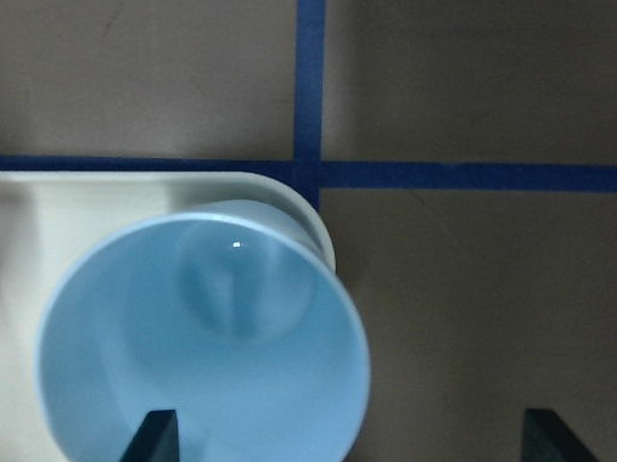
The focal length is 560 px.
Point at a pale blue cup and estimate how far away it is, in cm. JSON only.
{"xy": [207, 313], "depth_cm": 21.2}
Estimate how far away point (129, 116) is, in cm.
20.2
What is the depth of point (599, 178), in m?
0.207
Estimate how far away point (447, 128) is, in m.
0.204
